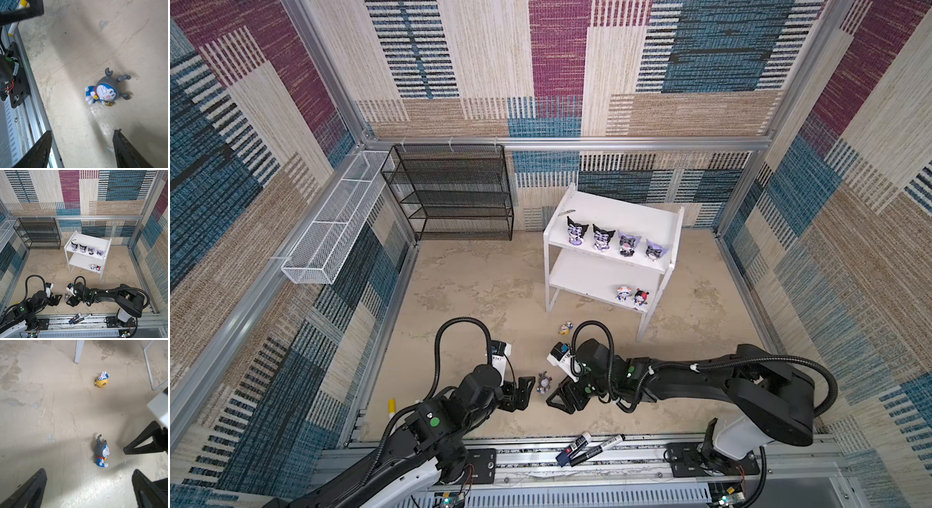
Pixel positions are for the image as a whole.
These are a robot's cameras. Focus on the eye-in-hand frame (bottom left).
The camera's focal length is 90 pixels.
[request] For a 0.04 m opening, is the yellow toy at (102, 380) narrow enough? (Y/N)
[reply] Y
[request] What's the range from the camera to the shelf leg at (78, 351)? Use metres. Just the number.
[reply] 0.227
